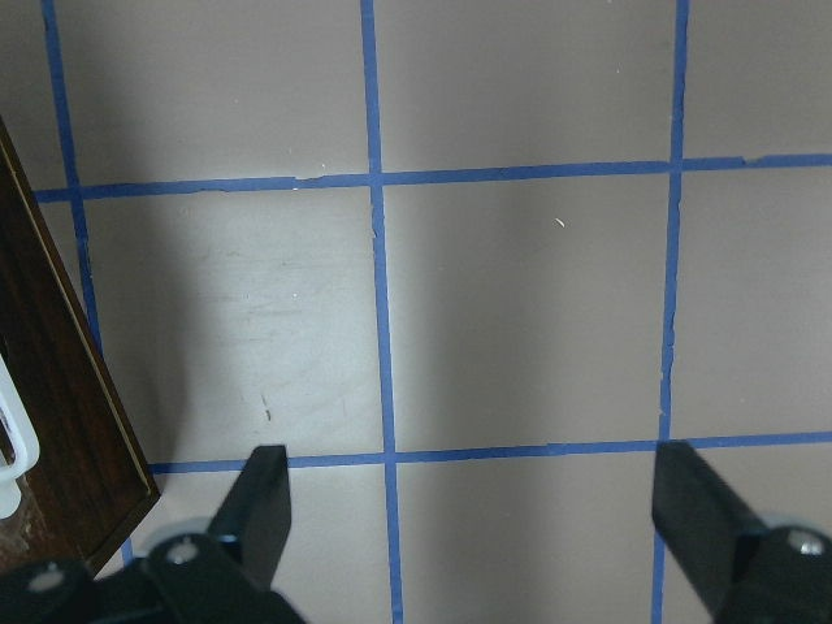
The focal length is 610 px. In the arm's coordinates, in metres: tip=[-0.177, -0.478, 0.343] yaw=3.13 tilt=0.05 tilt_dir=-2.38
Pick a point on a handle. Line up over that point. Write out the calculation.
Handle: pixel (16, 421)
Going straight down, the gripper lands at: (436, 284)
Offset right in the image ≈ -0.240 m
Offset up in the image ≈ -0.051 m
Image right, in the arm's axes = (cos(yaw), sin(yaw)) = (cos(3.13), sin(3.13)) = (-1.000, 0.012)
Image up, in the arm's axes = (-sin(yaw), cos(yaw)) = (-0.012, -1.000)
Move = offset right × image right + offset up × image up = -0.240 × (-1.000, 0.012) + (-0.051) × (-0.012, -1.000) = (0.241, 0.048) m
Target = tip + move = (-0.177, -0.478) + (0.241, 0.048) = (0.064, -0.430) m
Distance to move = √(0.241² + 0.048²) = 0.246 m
Lined up before the move (within 0.02 m)? 0.246 ≥ 0.02, so no
